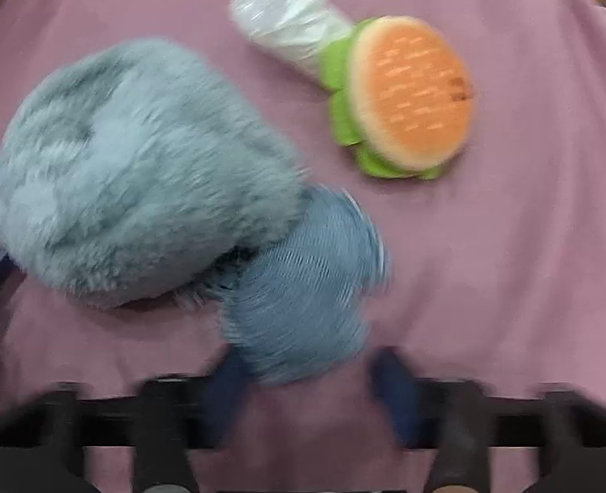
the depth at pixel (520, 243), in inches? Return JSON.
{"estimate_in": 6}
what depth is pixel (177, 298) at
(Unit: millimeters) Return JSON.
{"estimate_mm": 160}
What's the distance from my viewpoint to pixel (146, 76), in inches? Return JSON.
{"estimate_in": 5}
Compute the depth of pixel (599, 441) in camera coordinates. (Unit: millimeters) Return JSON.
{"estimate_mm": 71}
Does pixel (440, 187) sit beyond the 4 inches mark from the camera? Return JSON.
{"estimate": true}
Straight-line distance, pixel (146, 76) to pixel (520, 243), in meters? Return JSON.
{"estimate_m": 0.13}
